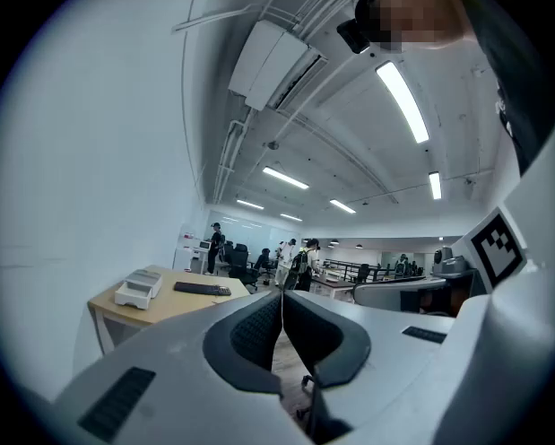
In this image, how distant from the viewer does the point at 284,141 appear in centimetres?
286.8

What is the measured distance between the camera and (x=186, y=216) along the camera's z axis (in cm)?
247.5

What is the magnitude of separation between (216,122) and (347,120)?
7.609 feet

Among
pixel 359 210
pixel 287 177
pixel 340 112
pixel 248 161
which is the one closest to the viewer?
pixel 340 112

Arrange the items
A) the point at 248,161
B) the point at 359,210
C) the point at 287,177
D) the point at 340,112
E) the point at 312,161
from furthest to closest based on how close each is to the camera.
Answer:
the point at 359,210
the point at 248,161
the point at 312,161
the point at 287,177
the point at 340,112

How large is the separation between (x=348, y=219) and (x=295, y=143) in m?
3.750

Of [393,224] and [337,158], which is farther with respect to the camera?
[393,224]

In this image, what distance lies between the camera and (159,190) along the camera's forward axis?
0.991 meters

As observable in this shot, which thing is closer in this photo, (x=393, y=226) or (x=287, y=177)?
(x=287, y=177)

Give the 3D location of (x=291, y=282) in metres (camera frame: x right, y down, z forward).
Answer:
(0.245, 1.024, 2.197)

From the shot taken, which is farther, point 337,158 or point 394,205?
point 394,205

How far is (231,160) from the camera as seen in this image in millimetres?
2494

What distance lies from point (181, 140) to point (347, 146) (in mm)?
2780

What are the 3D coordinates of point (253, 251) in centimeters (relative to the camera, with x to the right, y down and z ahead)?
(-98.9, 119.0, 540.4)

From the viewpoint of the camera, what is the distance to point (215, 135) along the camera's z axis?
250.3cm

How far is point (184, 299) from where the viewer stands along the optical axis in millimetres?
697

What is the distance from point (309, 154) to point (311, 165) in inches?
17.54

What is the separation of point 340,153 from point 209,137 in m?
2.623

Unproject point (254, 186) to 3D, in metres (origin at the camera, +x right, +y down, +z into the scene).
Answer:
(-0.986, -1.543, 5.601)

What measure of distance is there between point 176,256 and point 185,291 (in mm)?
1703

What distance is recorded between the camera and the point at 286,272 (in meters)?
3.906

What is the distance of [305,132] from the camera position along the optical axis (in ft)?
8.080

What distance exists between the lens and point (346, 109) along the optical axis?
5.362ft
